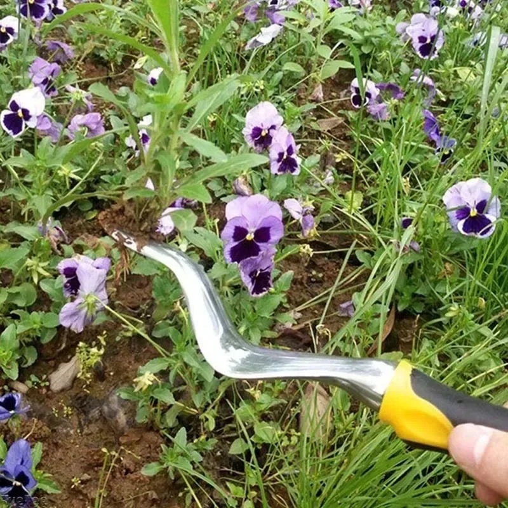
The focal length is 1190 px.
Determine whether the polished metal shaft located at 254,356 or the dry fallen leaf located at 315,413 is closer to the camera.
the polished metal shaft
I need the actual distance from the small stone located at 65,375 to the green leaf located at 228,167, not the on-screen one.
214 millimetres
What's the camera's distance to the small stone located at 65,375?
893 millimetres
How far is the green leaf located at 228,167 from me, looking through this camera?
805 millimetres
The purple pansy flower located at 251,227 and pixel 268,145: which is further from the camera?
pixel 268,145
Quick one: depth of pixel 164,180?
796 millimetres
